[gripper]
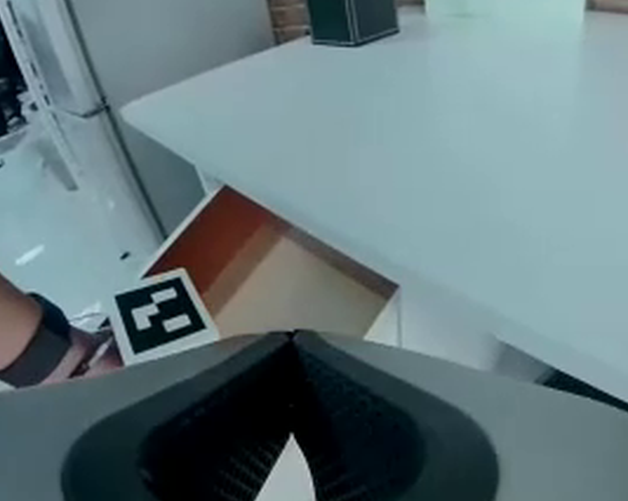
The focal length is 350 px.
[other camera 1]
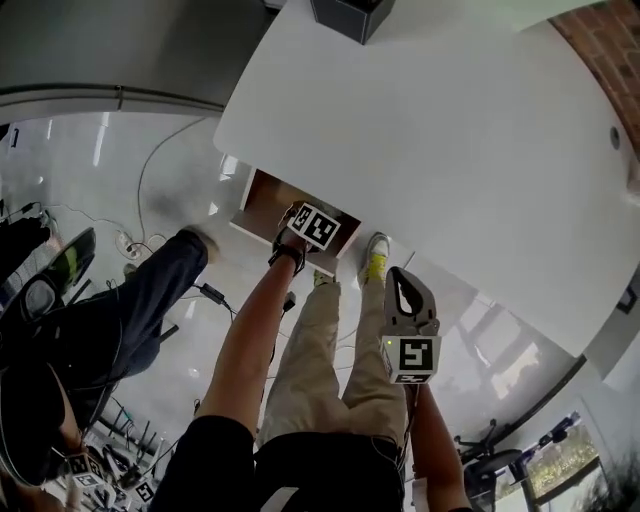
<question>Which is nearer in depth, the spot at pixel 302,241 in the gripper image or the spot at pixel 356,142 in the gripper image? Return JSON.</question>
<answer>{"value": "spot at pixel 356,142 in the gripper image"}</answer>
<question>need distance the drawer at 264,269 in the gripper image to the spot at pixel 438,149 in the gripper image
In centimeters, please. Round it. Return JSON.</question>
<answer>{"value_cm": 32}</answer>
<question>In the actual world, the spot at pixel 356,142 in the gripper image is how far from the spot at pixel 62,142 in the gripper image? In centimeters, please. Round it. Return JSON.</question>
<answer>{"value_cm": 116}</answer>
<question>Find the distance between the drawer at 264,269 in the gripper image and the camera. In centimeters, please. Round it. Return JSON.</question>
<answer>{"value_cm": 47}</answer>
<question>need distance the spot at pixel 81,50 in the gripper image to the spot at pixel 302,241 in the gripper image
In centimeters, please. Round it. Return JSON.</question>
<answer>{"value_cm": 54}</answer>
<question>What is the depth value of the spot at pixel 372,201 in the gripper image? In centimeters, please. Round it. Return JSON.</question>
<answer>{"value_cm": 18}</answer>
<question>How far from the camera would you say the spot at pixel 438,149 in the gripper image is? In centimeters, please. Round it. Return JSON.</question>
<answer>{"value_cm": 20}</answer>
